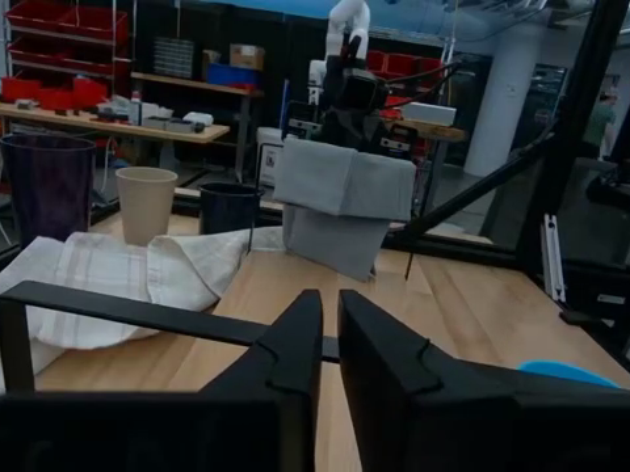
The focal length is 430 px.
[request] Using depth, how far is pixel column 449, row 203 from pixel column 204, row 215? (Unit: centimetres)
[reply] About 42.6 centimetres.
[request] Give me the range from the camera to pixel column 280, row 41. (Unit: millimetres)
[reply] About 5136 millimetres.
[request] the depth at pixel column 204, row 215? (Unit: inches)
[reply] About 24.5 inches.
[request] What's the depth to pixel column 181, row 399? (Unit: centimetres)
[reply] About 3.4 centimetres.
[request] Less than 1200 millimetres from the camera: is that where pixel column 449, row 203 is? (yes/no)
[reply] Yes.
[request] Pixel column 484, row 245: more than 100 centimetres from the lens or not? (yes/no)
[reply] No.
